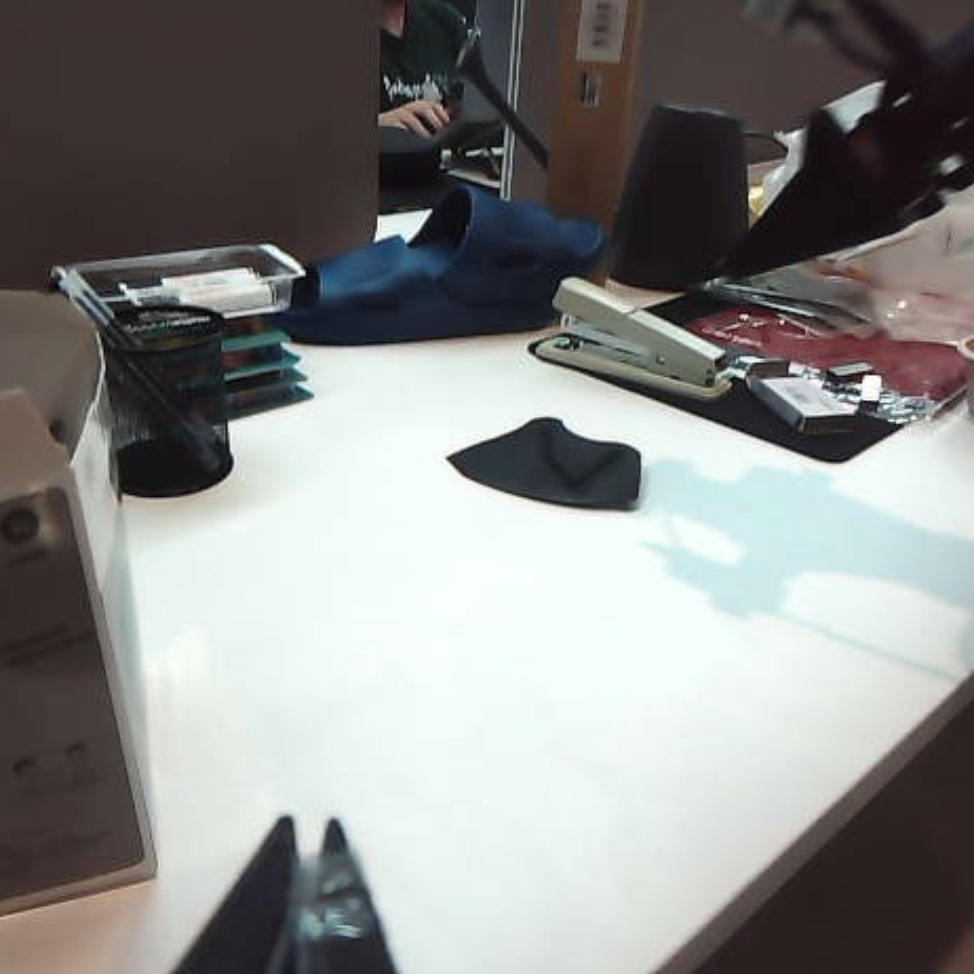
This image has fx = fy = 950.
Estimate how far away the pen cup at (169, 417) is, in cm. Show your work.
Real span ~ 12.5 cm
Edges: (161, 305), (175, 495)
Apparent span = sqrt((175 - 161)**2 + (495 - 305)**2) = 191 px
Depth = focal length * real span / apparent span = 950 * 12.5 / 191 = 62.2 cm
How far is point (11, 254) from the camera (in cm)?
77.8
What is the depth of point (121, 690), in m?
0.311
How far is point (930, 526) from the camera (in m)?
0.580
